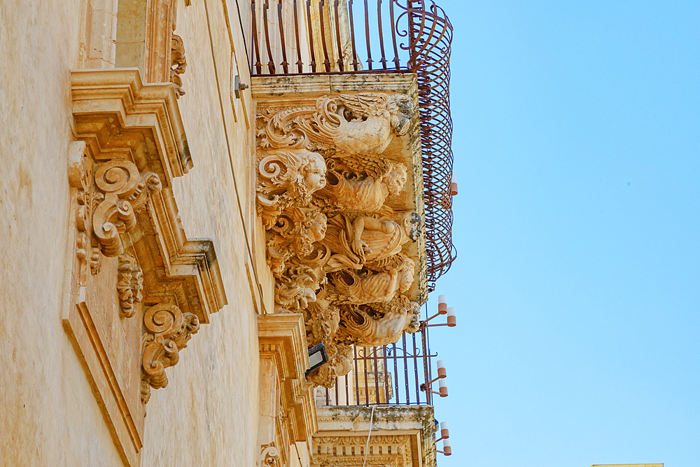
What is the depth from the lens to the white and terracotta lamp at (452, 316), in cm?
1374.6
